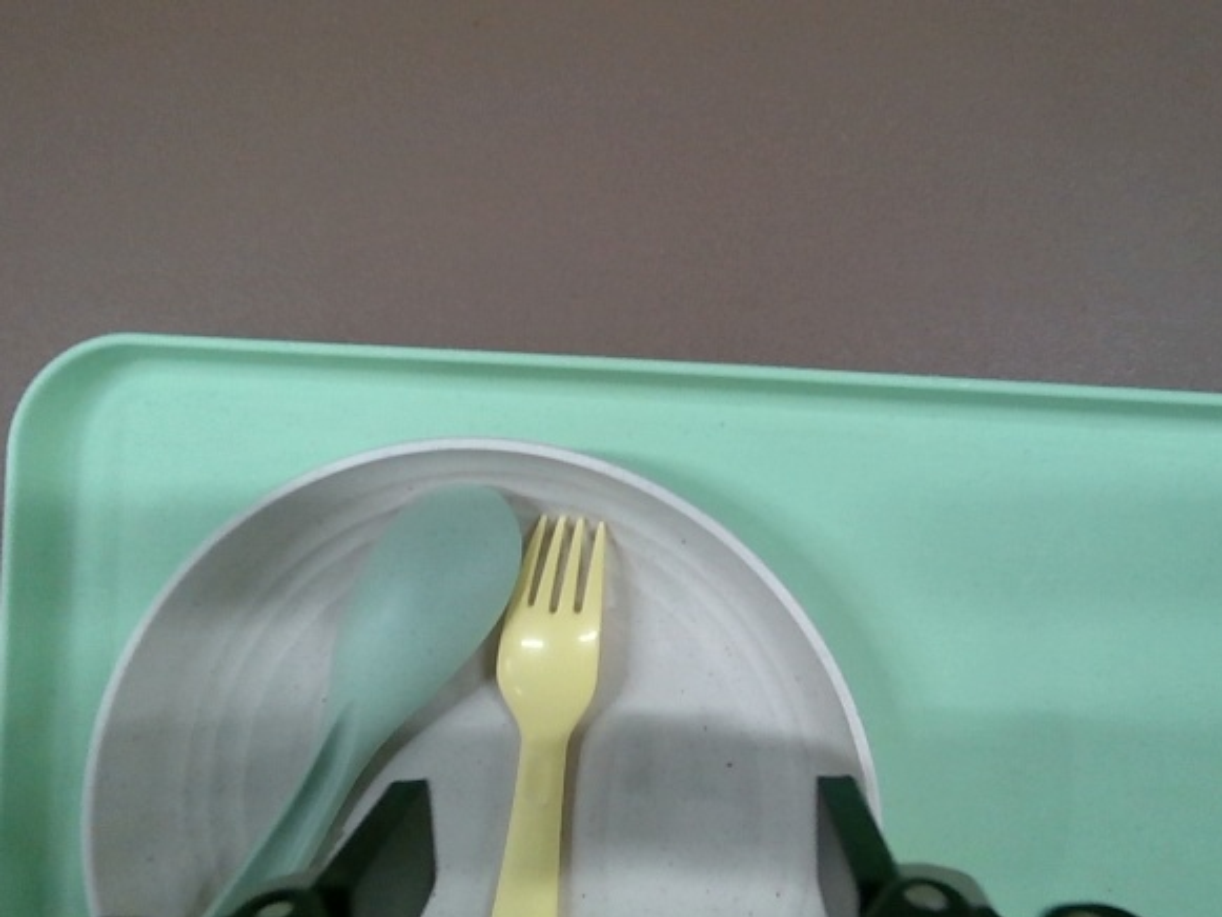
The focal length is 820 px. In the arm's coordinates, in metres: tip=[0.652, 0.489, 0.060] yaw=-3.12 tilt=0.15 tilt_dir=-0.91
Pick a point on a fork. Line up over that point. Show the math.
Fork: pixel (554, 619)
Where the gripper would land: (654, 730)
Gap right in the image ≈ -0.022 m
Gap up in the image ≈ 0.032 m
Image right, in the arm's axes = (cos(yaw), sin(yaw)) = (cos(-3.12), sin(-3.12)) = (-1.000, -0.022)
Image up, in the arm's axes = (-sin(yaw), cos(yaw)) = (0.022, -1.000)
Move = gap right * image right + gap up * image up = -0.022 * (-1.000, -0.022) + 0.032 * (0.022, -1.000) = (0.023, -0.032) m
Goal = tip + move = (0.652, 0.489) + (0.023, -0.032) = (0.675, 0.457) m
Length of the move = sqrt(0.023^2 + (-0.032)^2) = 0.039 m
Lined up before moving (within 0.02 m)? 0.039 >= 0.02, so no
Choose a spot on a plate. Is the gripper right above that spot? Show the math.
Plate: pixel (722, 714)
Where the gripper would land: (654, 730)
Gap right in the image ≈ 0.019 m
Gap up in the image ≈ 0.005 m
Image right, in the arm's axes = (cos(yaw), sin(yaw)) = (cos(-3.12), sin(-3.12)) = (-1.000, -0.022)
Image up, in the arm's axes = (-sin(yaw), cos(yaw)) = (0.022, -1.000)
Move = gap right * image right + gap up * image up = 0.019 * (-1.000, -0.022) + 0.005 * (0.022, -1.000) = (-0.019, -0.005) m
Goal = tip + move = (0.652, 0.489) + (-0.019, -0.005) = (0.633, 0.484) m
Length of the move = sqrt((-0.019)^2 + (-0.005)^2) = 0.01965 m
Lined up (within 0.02 m)? 0.01965 < 0.02, so yes
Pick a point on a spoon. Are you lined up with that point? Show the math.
Spoon: pixel (432, 587)
Where the gripper would land: (654, 730)
Gap right in the image ≈ -0.048 m
Gap up in the image ≈ 0.042 m
Image right, in the arm's axes = (cos(yaw), sin(yaw)) = (cos(-3.12), sin(-3.12)) = (-1.000, -0.022)
Image up, in the arm's axes = (-sin(yaw), cos(yaw)) = (0.022, -1.000)
Move = gap right * image right + gap up * image up = -0.048 * (-1.000, -0.022) + 0.042 * (0.022, -1.000) = (0.049, -0.041) m
Goal = tip + move = (0.652, 0.489) + (0.049, -0.041) = (0.701, 0.448) m
Length of the move = sqrt(0.049^2 + (-0.041)^2) = 0.064 m
Lined up (within 0.02 m)? 0.064 >= 0.02, so no
